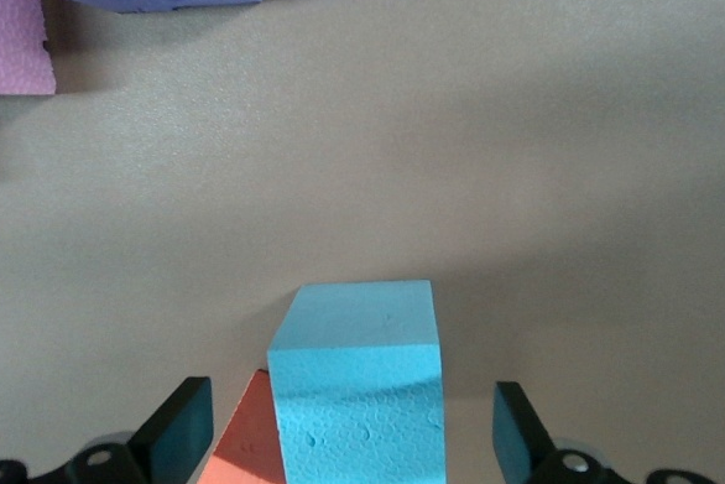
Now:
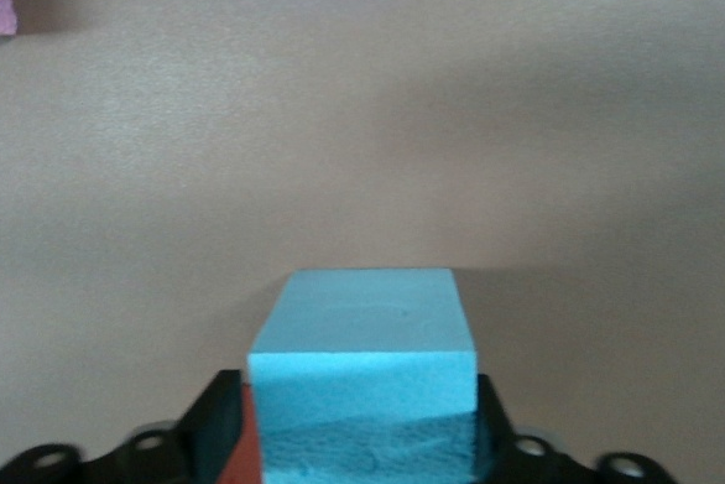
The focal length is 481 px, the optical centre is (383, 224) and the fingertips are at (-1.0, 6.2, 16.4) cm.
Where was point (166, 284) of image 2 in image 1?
[172, 292]
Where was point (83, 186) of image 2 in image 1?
[105, 212]
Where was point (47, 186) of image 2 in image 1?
[76, 212]
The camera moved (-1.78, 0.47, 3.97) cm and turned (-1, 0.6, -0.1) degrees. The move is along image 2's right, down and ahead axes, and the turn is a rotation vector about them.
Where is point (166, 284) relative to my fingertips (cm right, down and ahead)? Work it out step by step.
In image 1: (172, 292)
Lens distortion: small
Corrected for the turn = (172, 292) rotated by (1, -0.6, 0.1) degrees = (166, 283)
Parallax in y = 283 - 284 = -1 px, too small to triangulate
Depth ≈ 18.6 cm
Right of the camera = (x - centre x) · depth / focal length = (166 - 383) · 18.6 / 481 = -8.4 cm
Down from the camera = (y - centre y) · depth / focal length = (284 - 224) · 18.6 / 481 = 2.3 cm
From the fingertips = (right, down, depth) - fingertips = (-8.4, 2.3, 18.6) - (-1.0, 6.2, 16.4) = (-7.4, -3.9, 2.2) cm
Between the fingers? no
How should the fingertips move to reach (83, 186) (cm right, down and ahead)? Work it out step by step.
In image 1: (105, 212)
Lens distortion: small
Corrected for the turn = (105, 212) rotated by (1, -0.6, 0.1) degrees = (98, 203)
Parallax in y = 203 - 186 = 17 px
Pixels from centre = 203 - 224 = -21 px
Depth = (focal length · move down - pixels from centre · move ahead) / parallax = (481 · 0.47 - (-21) · 3.97) / 17 = (226.07 - (-83.37)) / 17 = 309.44 / 17 = 18.2 cm
Right of the camera ≈ -11.5 cm
Down from the camera ≈ -1.5 cm
From the fingertips = (right, down, depth) - fingertips = (-11.5, -1.5, 18.2) - (-1.0, 6.2, 16.4) = (-10.5, -7.7, 1.8) cm
Between the fingers? no
